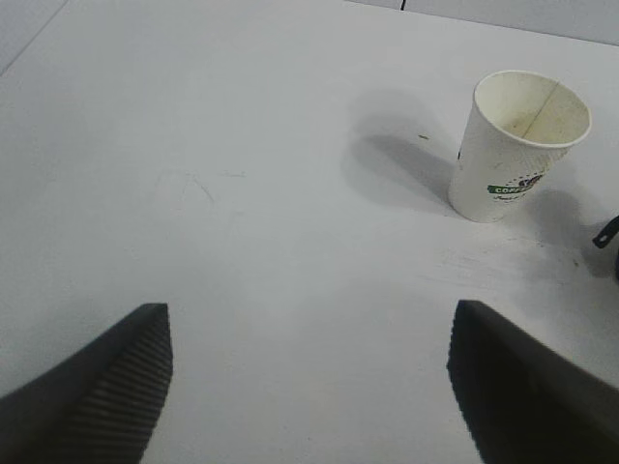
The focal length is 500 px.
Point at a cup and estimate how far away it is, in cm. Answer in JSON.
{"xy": [527, 118], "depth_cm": 42.7}
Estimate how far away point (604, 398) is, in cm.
7.8
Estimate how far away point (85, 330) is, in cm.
36.5
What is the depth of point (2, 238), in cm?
40.9
